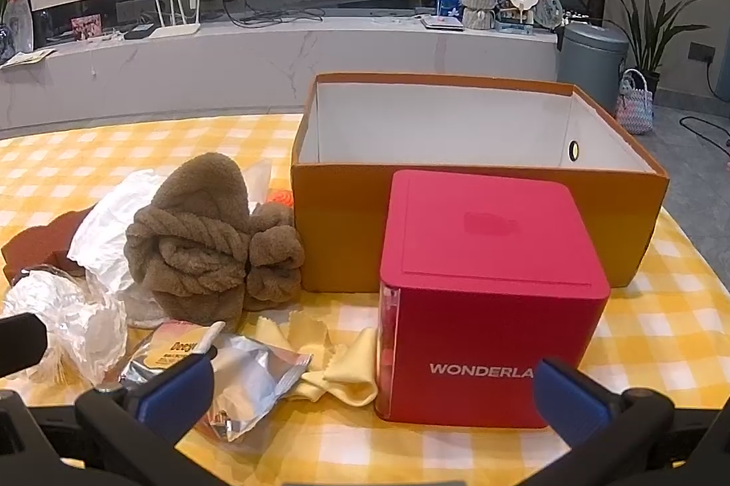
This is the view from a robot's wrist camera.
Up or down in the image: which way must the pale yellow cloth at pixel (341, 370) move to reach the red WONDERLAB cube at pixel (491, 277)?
up
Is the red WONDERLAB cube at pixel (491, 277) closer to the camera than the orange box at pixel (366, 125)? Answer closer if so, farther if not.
closer
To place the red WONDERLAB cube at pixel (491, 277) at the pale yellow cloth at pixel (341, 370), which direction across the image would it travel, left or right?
left
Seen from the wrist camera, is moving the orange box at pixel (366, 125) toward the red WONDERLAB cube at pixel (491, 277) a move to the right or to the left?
right
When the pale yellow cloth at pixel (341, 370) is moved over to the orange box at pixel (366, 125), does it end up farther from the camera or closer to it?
farther
